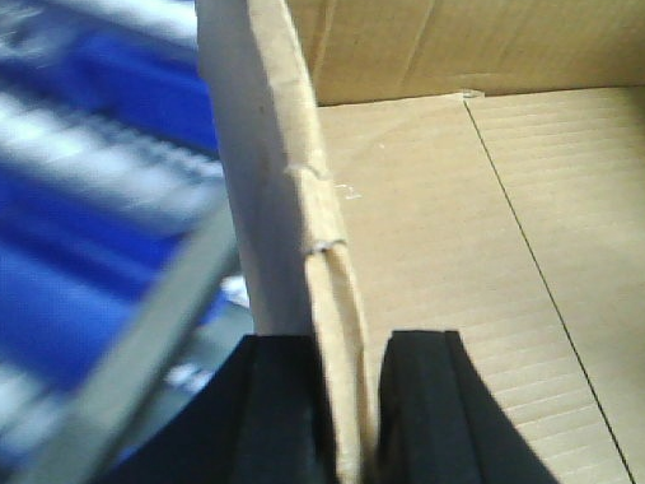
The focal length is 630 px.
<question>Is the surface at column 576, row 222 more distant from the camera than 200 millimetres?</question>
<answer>yes</answer>
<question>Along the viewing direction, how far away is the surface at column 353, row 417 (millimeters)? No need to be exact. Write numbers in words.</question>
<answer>eighty-six millimetres</answer>
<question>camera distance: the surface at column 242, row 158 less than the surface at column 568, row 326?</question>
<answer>yes</answer>
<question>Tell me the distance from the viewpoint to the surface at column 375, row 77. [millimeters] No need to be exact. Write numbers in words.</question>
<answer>three hundred forty-six millimetres</answer>
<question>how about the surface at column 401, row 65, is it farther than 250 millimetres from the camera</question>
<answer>yes</answer>
